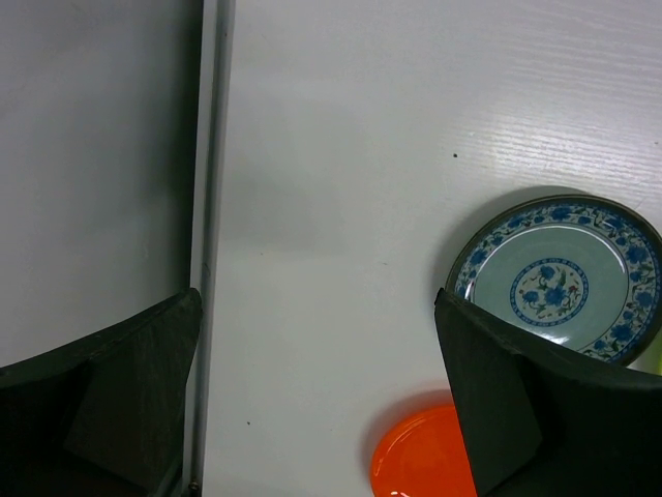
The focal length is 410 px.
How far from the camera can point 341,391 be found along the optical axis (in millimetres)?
339

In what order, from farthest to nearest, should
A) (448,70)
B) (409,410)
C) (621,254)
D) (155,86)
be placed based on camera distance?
1. (409,410)
2. (155,86)
3. (621,254)
4. (448,70)

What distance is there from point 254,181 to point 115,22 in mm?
136

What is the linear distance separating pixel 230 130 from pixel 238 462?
0.299 meters

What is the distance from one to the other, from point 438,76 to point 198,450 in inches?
15.22

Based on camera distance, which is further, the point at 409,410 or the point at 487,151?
the point at 409,410

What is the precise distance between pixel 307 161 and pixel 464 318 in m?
0.190

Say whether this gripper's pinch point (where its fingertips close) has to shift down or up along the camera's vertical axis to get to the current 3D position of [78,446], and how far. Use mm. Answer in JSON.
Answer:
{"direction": "down", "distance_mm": 20}

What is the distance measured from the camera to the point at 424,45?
249 millimetres

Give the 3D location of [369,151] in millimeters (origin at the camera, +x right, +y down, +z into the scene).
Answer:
(23, -66, 273)

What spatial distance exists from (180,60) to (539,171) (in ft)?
0.874

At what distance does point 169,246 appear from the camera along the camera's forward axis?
360 mm

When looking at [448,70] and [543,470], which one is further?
[448,70]

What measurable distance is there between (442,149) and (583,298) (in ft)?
0.489

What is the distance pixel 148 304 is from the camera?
363mm

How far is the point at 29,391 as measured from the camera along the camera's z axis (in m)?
0.066

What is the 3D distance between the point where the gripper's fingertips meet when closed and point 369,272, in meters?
0.156

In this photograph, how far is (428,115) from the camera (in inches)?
10.32

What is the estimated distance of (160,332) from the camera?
114mm

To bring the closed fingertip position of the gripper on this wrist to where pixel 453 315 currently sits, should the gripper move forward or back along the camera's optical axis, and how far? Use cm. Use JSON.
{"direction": "back", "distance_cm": 2.2}

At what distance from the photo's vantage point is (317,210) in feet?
0.953

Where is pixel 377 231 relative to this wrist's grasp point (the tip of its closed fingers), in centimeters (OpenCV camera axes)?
(3.7, -3.1, 14.2)

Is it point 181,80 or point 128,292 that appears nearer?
point 181,80

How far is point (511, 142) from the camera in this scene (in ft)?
0.861

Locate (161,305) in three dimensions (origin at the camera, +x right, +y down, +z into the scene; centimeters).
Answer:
(-5.3, 1.7, 12.4)

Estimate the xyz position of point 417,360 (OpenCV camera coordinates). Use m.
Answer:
(0.066, 0.089, 0.322)

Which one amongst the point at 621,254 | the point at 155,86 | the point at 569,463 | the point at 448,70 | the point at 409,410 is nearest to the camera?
the point at 569,463
